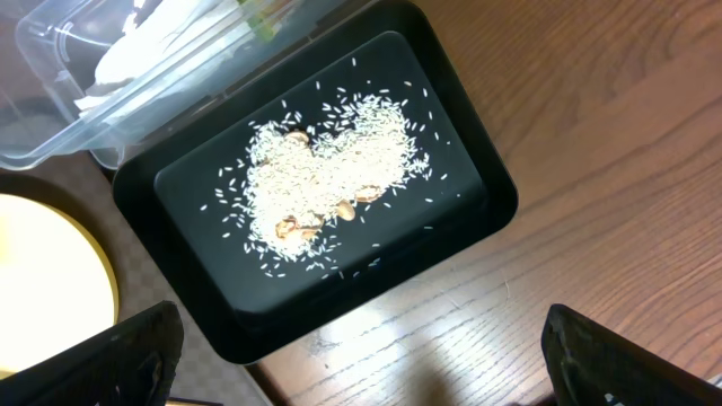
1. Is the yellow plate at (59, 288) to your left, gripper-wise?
Yes
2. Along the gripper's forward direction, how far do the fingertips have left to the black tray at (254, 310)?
18.8 cm
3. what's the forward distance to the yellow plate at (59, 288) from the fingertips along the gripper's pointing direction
19.4 cm
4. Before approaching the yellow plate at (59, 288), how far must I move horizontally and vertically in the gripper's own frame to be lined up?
27.3 cm left; 13.8 cm down
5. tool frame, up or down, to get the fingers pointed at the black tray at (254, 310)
Down
